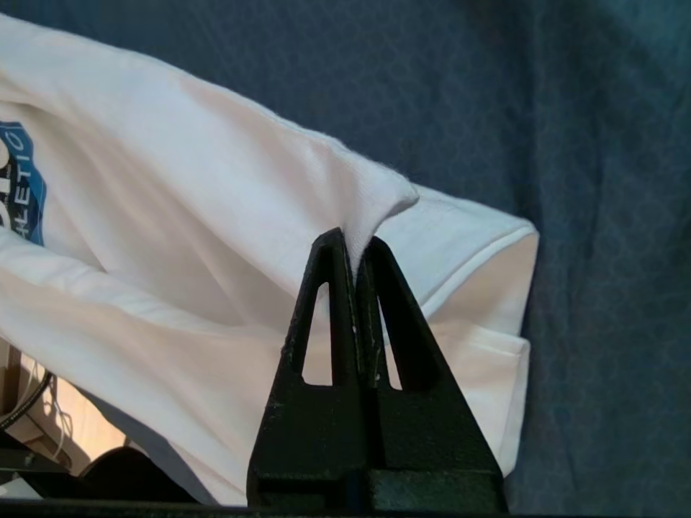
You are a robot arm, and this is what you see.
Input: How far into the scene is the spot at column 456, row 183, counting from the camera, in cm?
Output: Roughly 18.6 cm.
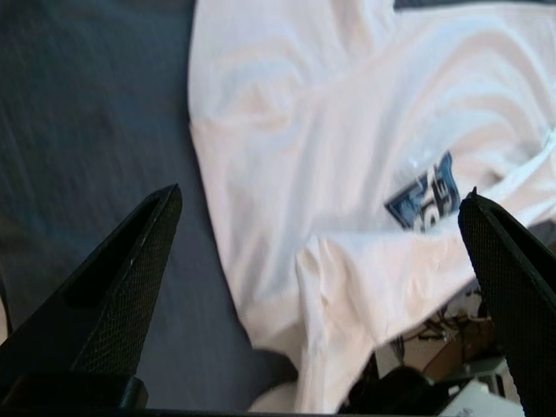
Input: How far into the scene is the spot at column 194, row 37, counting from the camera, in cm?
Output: Roughly 24.5 cm.
